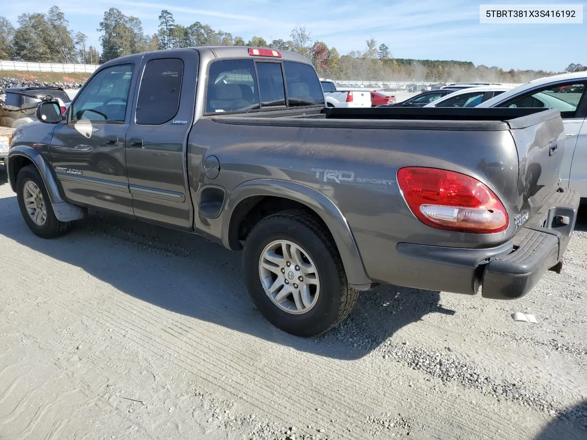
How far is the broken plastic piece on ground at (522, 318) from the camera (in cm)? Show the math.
Edge pixels: (511, 316), (536, 319)
Physical span ≈ 18.8 cm
Span in the image = √((536 − 511)² + (319 − 316)²) = 25 px
Focal length ≈ 460 px
Depth = focal length × physical span / span in the image = 460 × 18.8 / 25 = 345.9 cm
